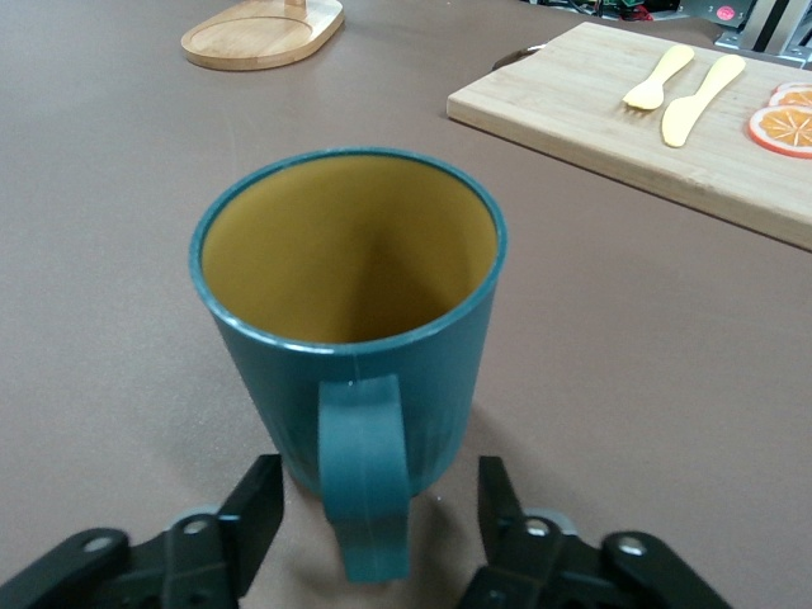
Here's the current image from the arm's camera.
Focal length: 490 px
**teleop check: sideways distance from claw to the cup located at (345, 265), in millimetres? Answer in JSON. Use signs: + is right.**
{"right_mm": -14}

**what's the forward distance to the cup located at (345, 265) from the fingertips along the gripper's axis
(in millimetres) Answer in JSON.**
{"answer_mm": 28}

